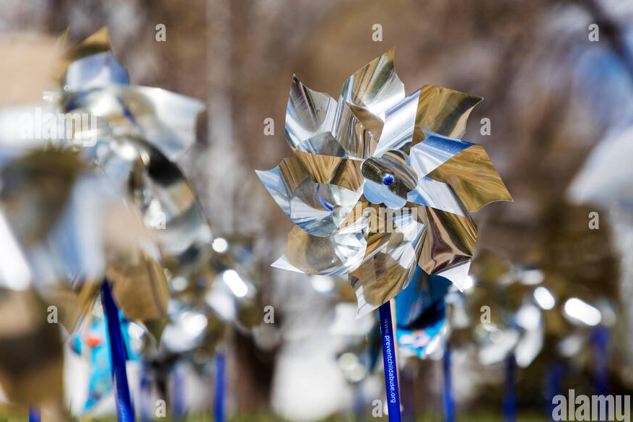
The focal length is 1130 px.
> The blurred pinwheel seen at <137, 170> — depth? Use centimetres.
72.7
